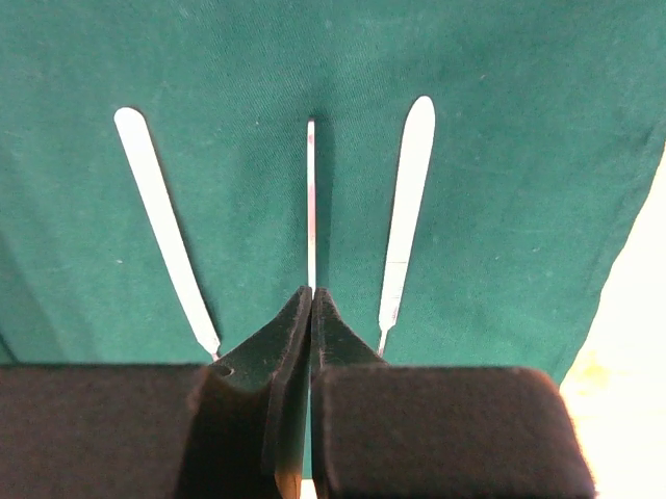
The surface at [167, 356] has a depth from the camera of 186 mm.
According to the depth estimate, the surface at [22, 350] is 178 mm from the camera.
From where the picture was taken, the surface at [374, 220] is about 162 mm away.
